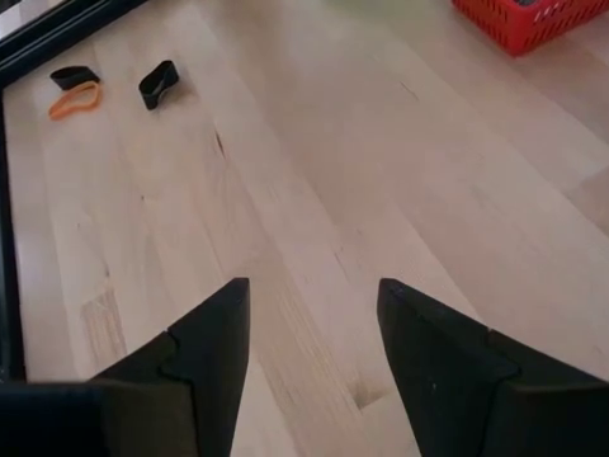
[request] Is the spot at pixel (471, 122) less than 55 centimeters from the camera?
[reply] Yes.
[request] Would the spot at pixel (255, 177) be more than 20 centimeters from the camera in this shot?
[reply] Yes.
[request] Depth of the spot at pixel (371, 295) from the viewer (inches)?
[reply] Approximately 11.2 inches.
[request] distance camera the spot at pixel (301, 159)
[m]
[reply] Approximately 0.348 meters.
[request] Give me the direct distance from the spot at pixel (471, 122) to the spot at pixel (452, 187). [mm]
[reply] Approximately 59 millimeters.
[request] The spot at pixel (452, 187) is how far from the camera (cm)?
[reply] Approximately 30.4 centimeters.
